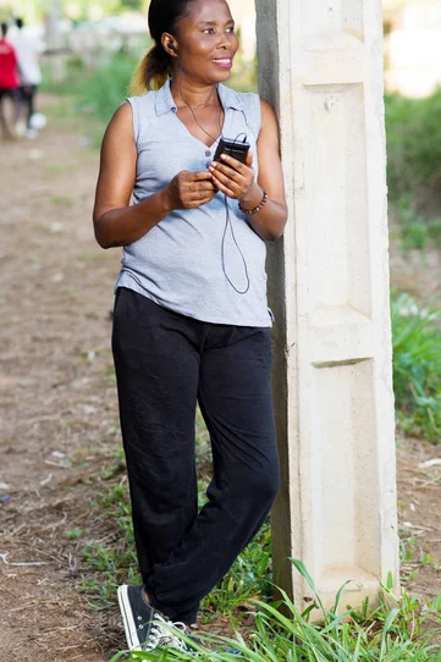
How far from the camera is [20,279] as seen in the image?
8592 millimetres

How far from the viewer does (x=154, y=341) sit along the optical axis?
9.47 feet

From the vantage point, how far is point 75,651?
10.6ft

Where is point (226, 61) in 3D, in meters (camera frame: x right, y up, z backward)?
(0.02, 0.73, -2.91)

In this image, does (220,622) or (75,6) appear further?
(75,6)

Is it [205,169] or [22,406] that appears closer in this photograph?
[205,169]

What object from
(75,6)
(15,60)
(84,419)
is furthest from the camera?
(75,6)

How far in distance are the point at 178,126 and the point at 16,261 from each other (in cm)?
644

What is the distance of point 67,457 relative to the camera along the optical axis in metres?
4.92

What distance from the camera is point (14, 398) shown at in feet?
19.1

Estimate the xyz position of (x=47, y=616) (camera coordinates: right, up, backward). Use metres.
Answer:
(-0.56, -0.92, -3.46)

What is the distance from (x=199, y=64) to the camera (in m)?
2.90

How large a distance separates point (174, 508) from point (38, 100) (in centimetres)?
2187

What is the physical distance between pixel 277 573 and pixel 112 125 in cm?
147

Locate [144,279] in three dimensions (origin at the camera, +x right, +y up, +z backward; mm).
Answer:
(-204, 140, -2896)

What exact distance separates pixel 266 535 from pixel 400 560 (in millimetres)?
462

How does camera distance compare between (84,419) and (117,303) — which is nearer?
(117,303)

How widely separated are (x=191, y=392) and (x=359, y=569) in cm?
82

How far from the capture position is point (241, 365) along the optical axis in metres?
2.93

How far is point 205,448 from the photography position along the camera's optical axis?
14.8 ft

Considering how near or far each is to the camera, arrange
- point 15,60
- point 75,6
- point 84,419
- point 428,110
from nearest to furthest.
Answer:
point 84,419 → point 428,110 → point 15,60 → point 75,6

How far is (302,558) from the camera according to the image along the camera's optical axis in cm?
319

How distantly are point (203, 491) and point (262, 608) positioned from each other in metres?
0.83
